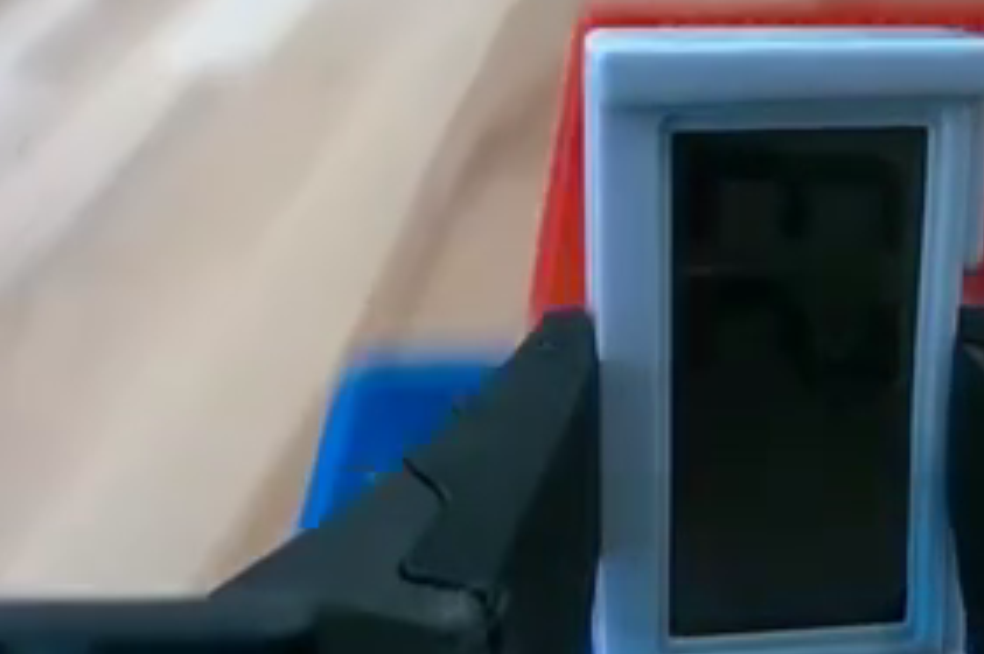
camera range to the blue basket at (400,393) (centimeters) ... 20.6
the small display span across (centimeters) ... 2.1
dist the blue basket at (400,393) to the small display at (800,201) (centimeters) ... 13.3
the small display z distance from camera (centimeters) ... 9.3
